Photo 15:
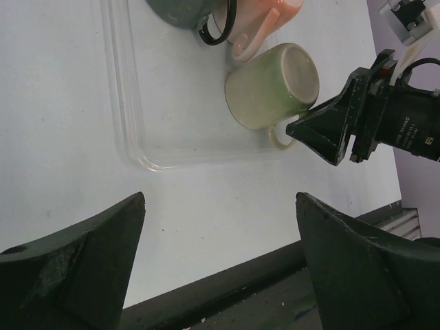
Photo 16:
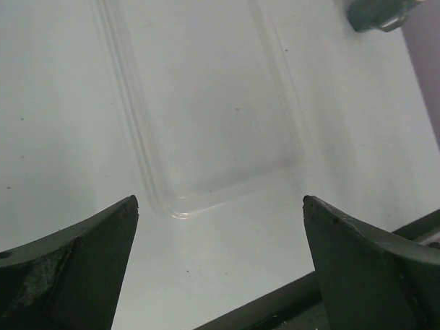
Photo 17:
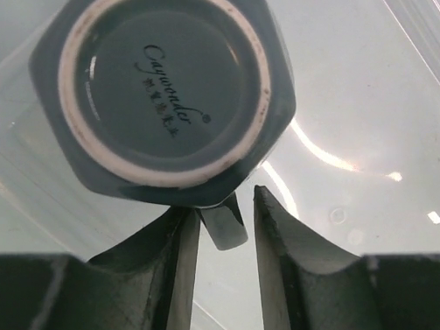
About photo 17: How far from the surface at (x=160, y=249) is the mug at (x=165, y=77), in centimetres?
4.8 cm
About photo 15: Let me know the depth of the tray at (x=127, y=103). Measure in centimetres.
26.9 cm
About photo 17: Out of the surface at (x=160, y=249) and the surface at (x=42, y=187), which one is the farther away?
the surface at (x=42, y=187)
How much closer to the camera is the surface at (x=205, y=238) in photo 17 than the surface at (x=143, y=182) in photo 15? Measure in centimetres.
5.7 cm
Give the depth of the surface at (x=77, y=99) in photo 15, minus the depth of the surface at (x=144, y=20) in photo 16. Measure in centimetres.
-11.1 cm
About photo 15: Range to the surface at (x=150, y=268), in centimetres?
26.1 cm
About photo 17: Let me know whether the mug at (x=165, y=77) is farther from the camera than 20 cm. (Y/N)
N
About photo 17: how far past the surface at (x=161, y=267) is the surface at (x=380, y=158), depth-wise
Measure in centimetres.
14.5 cm
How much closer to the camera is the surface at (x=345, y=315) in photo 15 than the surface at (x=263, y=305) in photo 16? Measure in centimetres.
26.7 cm
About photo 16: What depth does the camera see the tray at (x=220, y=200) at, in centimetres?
35.5 cm
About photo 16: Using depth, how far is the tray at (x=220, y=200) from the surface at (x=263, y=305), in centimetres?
14.7 cm
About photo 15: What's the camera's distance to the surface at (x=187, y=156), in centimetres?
30.4 cm
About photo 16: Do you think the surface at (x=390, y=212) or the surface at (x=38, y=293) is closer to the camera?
the surface at (x=38, y=293)
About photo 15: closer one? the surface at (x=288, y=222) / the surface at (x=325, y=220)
the surface at (x=325, y=220)
